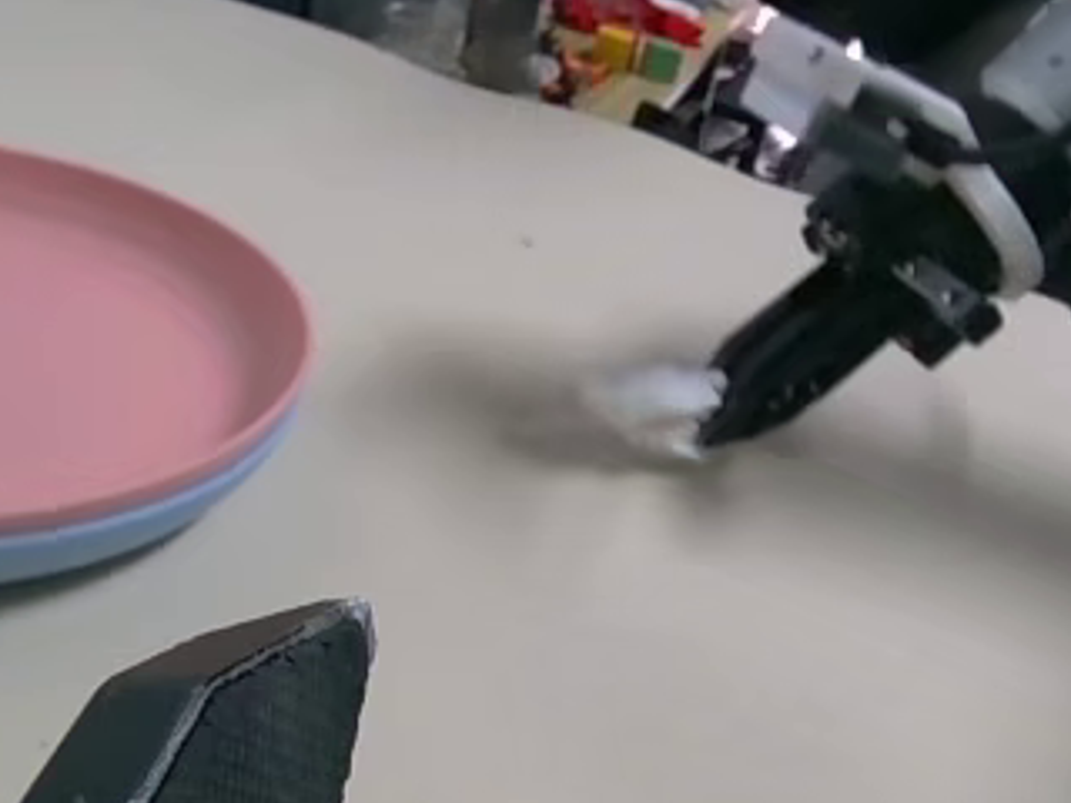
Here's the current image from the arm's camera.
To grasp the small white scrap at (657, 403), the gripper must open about 3.7 centimeters.
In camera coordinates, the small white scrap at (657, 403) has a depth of 41.4 centimeters.
